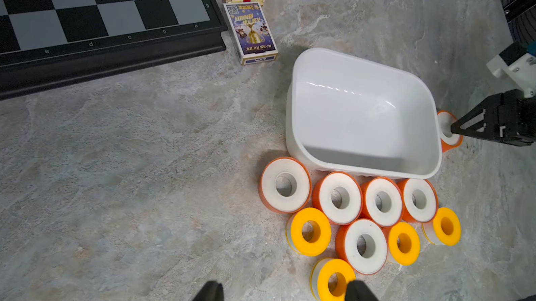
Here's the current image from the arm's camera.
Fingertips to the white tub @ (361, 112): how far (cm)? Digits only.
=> 35.6
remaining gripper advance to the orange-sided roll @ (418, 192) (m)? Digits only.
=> 0.251
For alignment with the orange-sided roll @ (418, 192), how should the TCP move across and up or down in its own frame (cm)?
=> 22.2 right, 12.7 down
